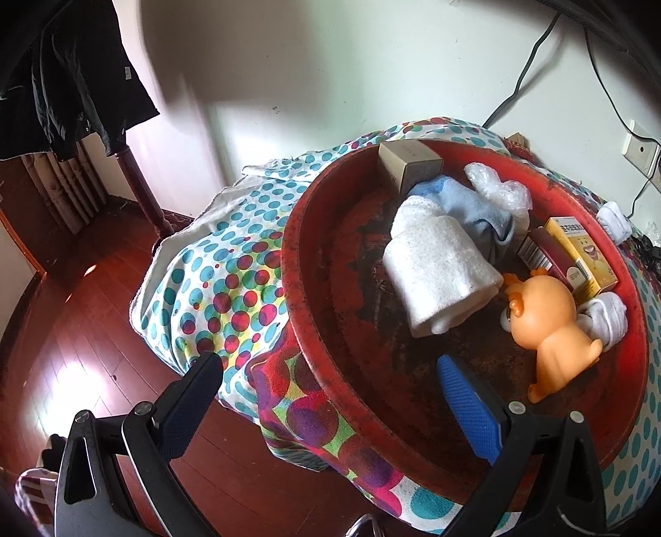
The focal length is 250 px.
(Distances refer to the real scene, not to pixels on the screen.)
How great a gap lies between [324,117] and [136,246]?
49.61 inches

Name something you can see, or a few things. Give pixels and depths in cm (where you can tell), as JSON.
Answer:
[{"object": "yellow box", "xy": [578, 256]}, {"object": "tan box", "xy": [409, 163], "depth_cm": 18.4}, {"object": "blue cloth", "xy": [471, 207], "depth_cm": 14.2}, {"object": "orange toy", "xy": [550, 326]}, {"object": "red tray", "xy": [314, 331], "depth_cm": 10.6}, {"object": "white rolled towel", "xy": [438, 269], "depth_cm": 11.7}]

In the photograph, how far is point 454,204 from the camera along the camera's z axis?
159mm

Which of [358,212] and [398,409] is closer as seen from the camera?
[398,409]

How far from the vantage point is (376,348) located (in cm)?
13.9

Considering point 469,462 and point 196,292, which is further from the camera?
point 196,292

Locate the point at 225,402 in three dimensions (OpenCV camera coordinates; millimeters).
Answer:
(-106, 124, 223)

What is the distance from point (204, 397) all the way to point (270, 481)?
2.210 ft

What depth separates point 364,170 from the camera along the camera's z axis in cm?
21.9

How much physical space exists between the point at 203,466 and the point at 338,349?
75.0cm

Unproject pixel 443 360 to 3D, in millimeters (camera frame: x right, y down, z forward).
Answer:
(51, 36, 102)

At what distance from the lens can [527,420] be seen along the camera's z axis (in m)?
0.05

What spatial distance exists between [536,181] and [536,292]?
0.20 metres

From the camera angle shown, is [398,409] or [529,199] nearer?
[398,409]

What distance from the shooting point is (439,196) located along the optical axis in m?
0.18

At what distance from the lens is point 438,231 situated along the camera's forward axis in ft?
0.41

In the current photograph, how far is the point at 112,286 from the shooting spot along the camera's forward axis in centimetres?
95.8

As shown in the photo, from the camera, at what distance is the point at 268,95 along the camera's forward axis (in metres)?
0.46
